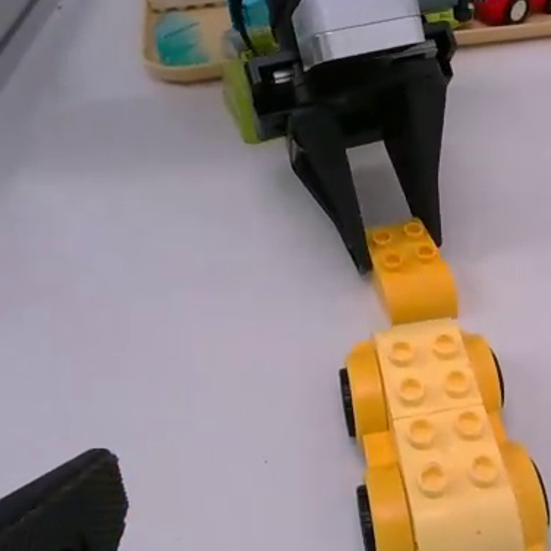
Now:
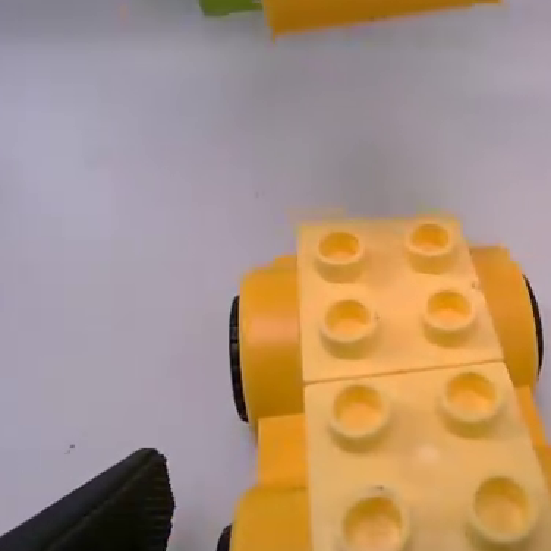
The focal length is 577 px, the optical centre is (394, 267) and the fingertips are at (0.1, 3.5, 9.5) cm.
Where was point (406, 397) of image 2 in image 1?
[441, 424]
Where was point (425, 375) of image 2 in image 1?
[448, 413]
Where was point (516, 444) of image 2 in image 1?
[489, 442]
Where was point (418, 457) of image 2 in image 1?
[448, 450]
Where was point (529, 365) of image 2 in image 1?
[496, 401]
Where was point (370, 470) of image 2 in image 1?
[429, 456]
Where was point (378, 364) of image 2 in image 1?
[427, 408]
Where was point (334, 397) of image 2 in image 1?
[409, 425]
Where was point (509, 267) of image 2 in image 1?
[484, 348]
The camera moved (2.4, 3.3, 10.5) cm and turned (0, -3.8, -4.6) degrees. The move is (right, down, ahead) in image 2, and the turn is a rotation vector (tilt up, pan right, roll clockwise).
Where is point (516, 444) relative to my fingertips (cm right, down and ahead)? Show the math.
In image 1: (489, 442)
Lens distortion: small
Corrected for the turn = (489, 442) rotated by (0, 3.8, 4.6) degrees = (514, 453)
Shift in y = 453 - 444 = 9 px, too small to triangulate
Depth by eye ≈ 8.0 cm
Right of the camera = (x - centre x) * depth / focal length = (516 - 394) * 8.0 / 577 = 1.7 cm
Down from the camera = (y - centre y) * depth / focal length = (444 - 267) * 8.0 / 577 = 2.5 cm
From the fingertips = (right, down, depth) - fingertips = (1.7, 2.5, 8.0) - (0.1, 3.5, 9.5) = (1.6, -1.0, -1.5) cm
Between the fingers? maybe
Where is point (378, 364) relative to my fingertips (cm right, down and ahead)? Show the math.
In image 1: (427, 408)
Lens distortion: small
Corrected for the turn = (427, 408) rotated by (0, 3.8, 4.6) degrees = (454, 413)
Shift in x = 454 - 378 = 76 px
Pixels from centre = 454 - 394 = 60 px
Depth = (focal length * move right - pixels from centre * move ahead) / shift = (577 * 2.4 - 60 * 10.5) / 76 = (1384.8 - 630) / 76 = 754.8 / 76 = 9.9 cm
Right of the camera = (x - centre x) * depth / focal length = (378 - 394) * 9.9 / 577 = -0.3 cm
Down from the camera = (y - centre y) * depth / focal length = (364 - 267) * 9.9 / 577 = 1.7 cm
From the fingertips = (right, down, depth) - fingertips = (-0.3, 1.7, 9.9) - (0.1, 3.5, 9.5) = (-0.4, -1.8, 0.4) cm
Between the fingers? maybe
